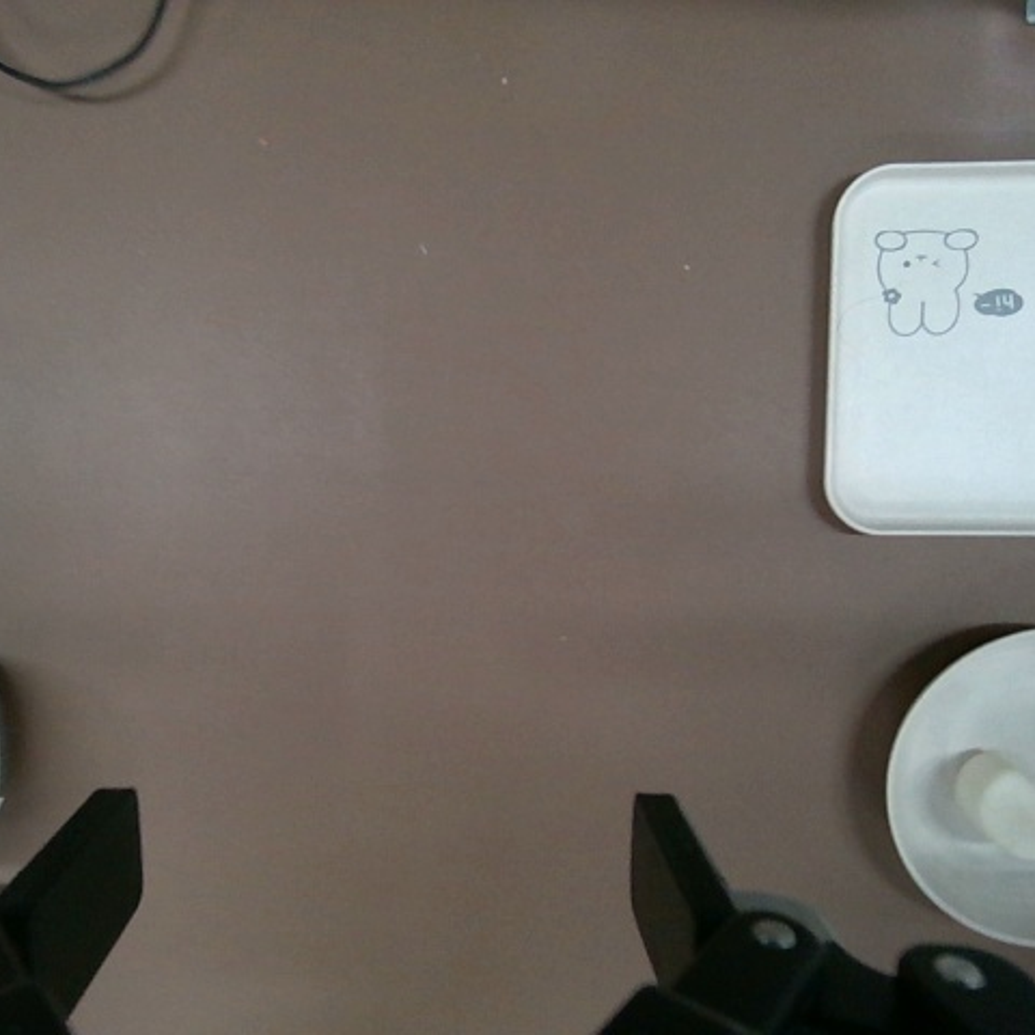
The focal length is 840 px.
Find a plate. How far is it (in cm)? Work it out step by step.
Position in the image: (949, 865)
Edges: (1003, 637), (1003, 941)
Apparent size = 941 − 637 = 304 px
True size ≈ 18.8 cm
Depth = focal length × true size ÷ apparent size = 840 × 18.8 ÷ 304 = 51.9 cm
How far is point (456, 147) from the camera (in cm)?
51.9
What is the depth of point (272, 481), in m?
0.543
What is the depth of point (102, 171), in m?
0.534
